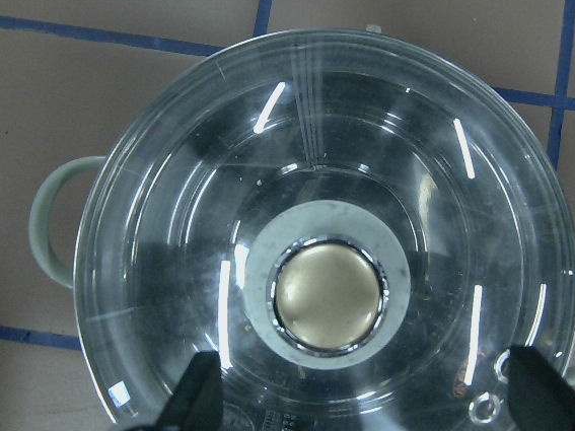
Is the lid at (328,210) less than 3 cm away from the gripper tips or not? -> No
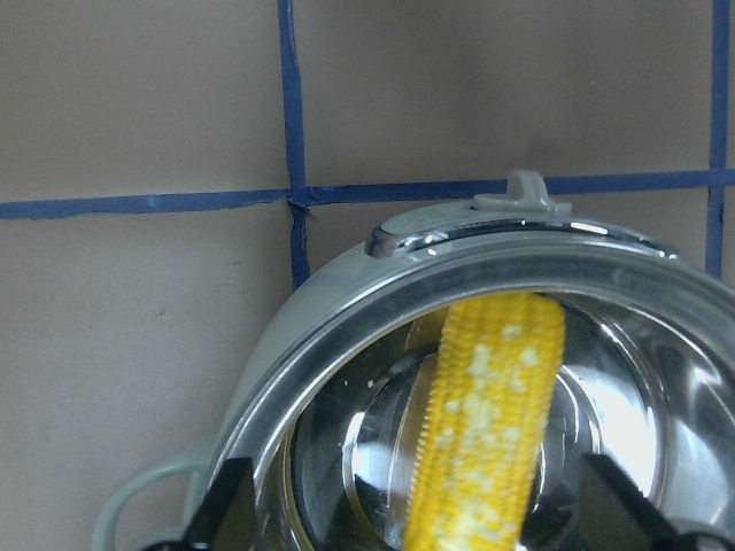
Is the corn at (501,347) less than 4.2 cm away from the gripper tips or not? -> No
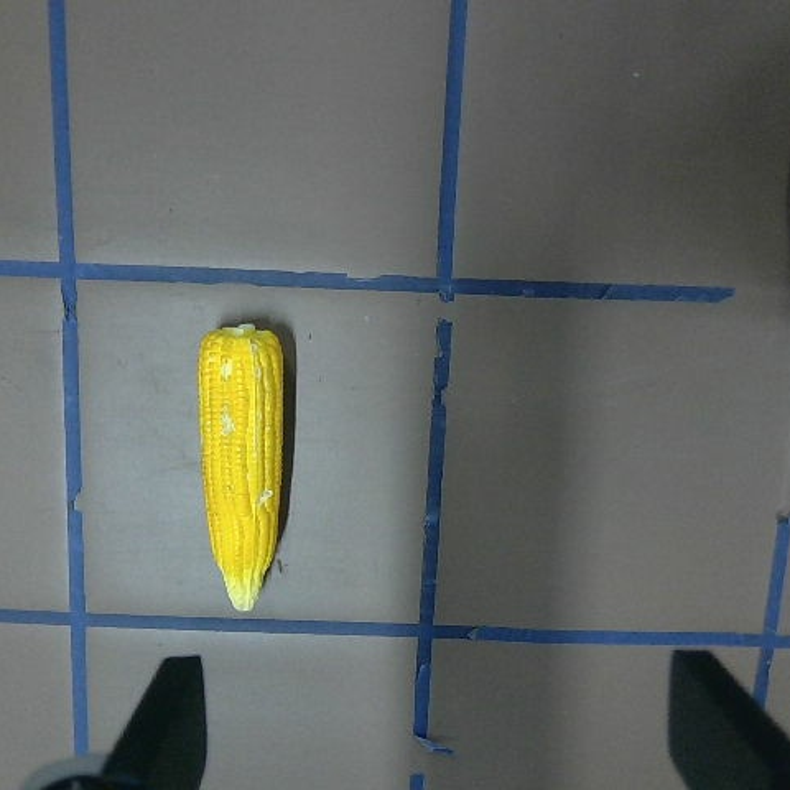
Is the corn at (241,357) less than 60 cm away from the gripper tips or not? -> Yes
